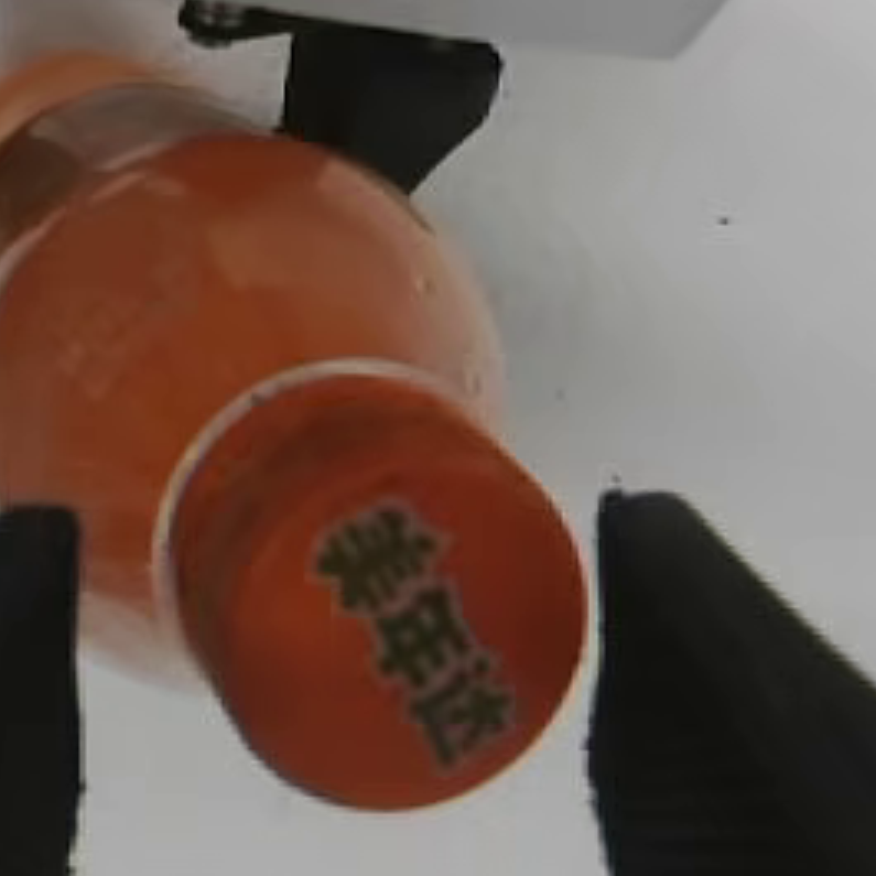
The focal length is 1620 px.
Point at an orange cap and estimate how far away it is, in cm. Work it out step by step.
Pixel: (375, 570)
Edges: (214, 436), (523, 744)
Apparent size = sqrt((523 - 214)^2 + (744 - 436)^2) = 436 px
Physical size: about 3.2 cm
Depth = focal length * physical size / apparent size = 1620 * 3.2 / 436 = 11.9 cm
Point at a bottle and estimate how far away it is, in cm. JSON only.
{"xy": [229, 355], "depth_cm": 13.6}
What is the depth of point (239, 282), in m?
0.144
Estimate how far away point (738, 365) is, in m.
0.387
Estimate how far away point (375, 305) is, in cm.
14.7
